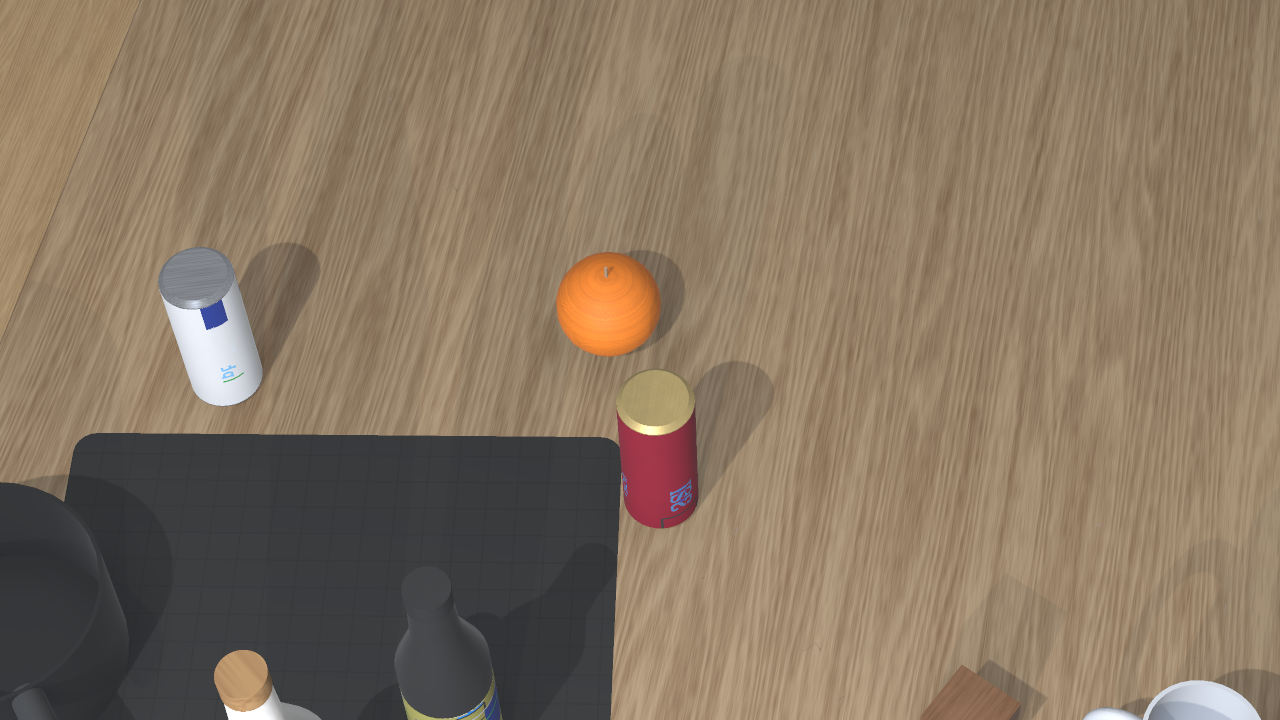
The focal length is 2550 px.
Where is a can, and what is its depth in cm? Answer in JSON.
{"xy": [211, 325], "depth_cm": 178.7}
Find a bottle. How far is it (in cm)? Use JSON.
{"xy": [442, 655], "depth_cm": 156.1}
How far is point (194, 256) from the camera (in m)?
1.79
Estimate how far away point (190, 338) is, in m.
1.80
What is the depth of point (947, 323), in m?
1.89
